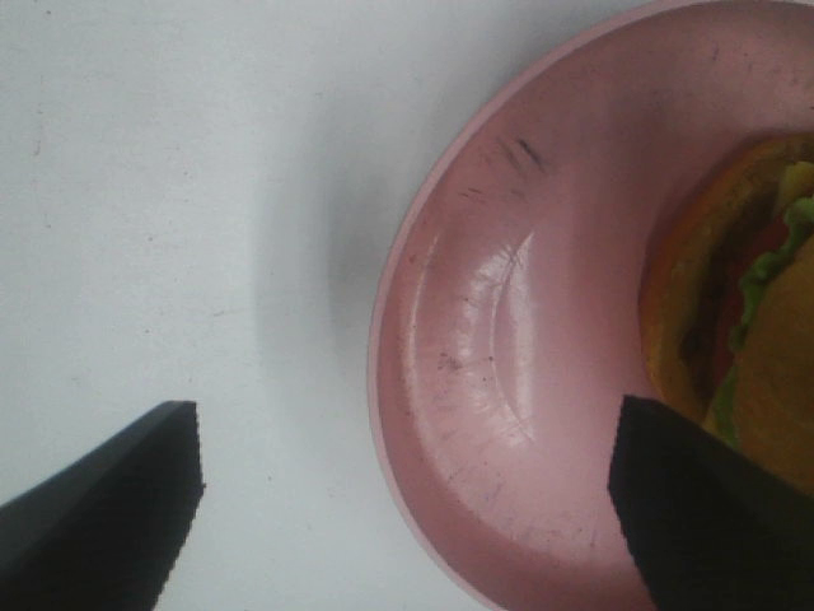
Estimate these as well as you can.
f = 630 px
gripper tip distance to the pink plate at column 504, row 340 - 10.4 cm
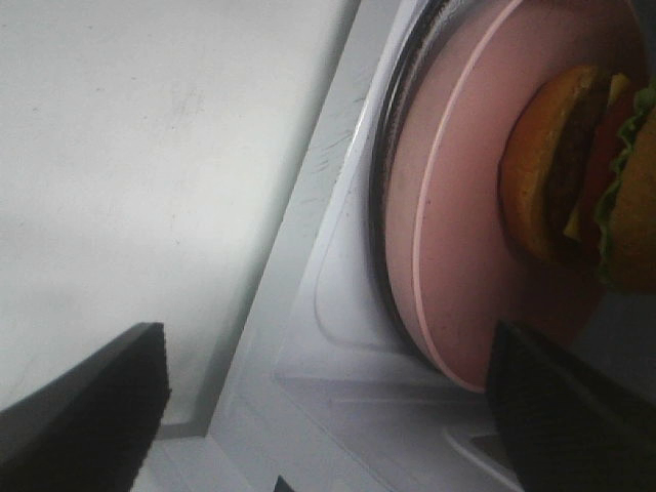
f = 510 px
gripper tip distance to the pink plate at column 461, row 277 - 15.8 cm
